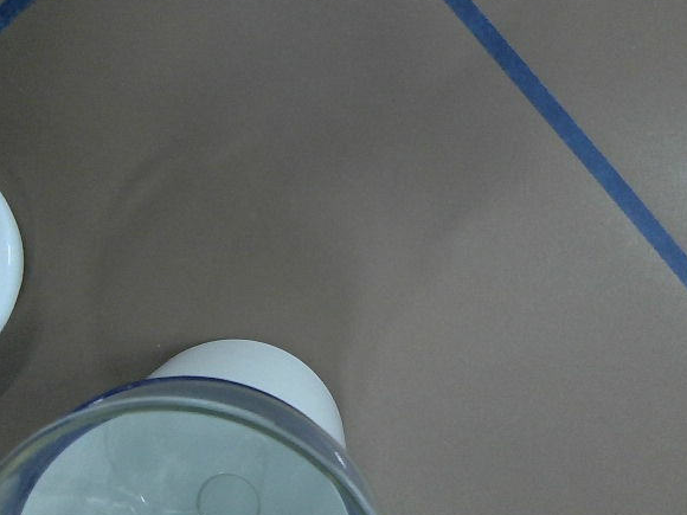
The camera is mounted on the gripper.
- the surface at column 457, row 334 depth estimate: 25.2 centimetres
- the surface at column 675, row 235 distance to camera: 25.5 centimetres
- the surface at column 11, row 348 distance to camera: 24.2 centimetres
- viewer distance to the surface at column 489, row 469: 25.4 centimetres
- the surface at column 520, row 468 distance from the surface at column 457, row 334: 6.9 centimetres
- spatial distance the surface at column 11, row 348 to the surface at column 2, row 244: 4.7 centimetres
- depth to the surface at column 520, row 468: 25.5 centimetres
